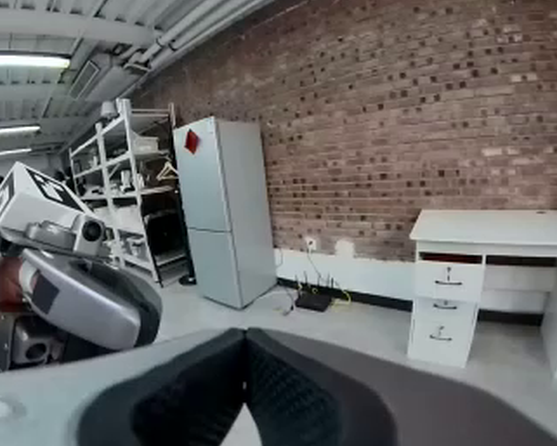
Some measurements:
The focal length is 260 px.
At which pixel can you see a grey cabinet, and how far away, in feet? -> (235, 210), 7ft
